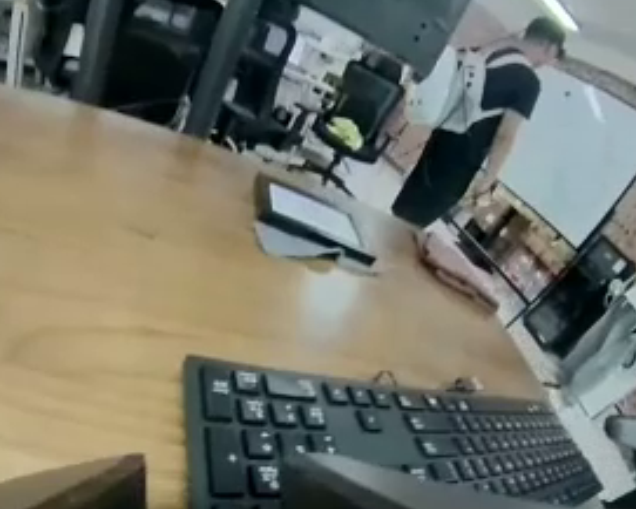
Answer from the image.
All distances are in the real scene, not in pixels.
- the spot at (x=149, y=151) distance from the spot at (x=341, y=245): 10 in
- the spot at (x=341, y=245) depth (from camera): 16 in
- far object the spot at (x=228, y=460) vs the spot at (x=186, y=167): The spot at (x=186, y=167)
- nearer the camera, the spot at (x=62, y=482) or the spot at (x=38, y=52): The spot at (x=62, y=482)
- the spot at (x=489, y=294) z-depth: 22 in
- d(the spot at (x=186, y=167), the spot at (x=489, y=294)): 19 in
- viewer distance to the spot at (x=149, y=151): 16 in
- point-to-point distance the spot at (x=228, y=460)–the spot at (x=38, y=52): 84 in
